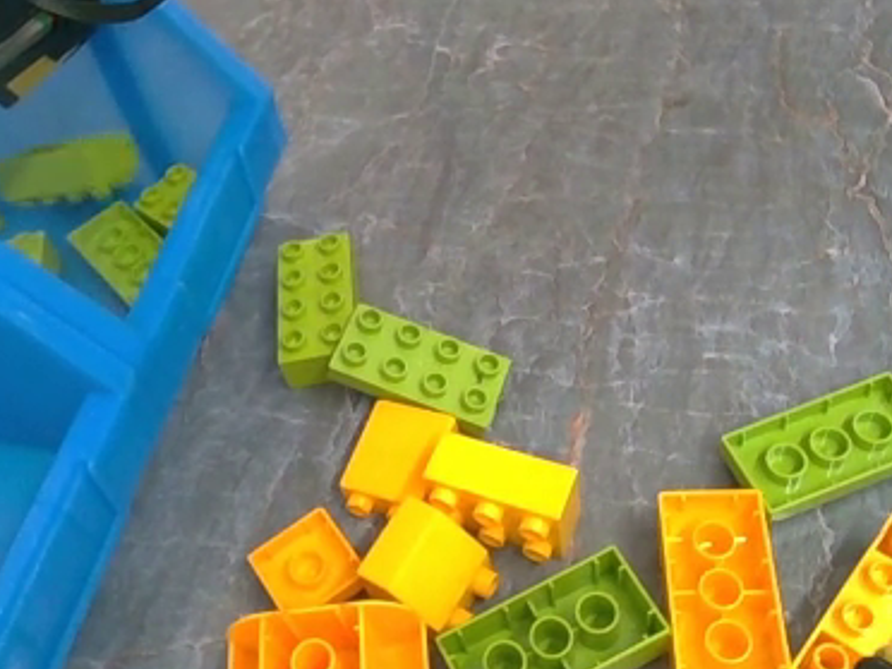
Please work out how wide the lime green brick at (317,269) is. Report lengths in cm. Number only. 3.0
Looking at this photo, is the orange lego at (715,545) or the lime green brick at (317,269) farther from where the picture was taken? lime green brick
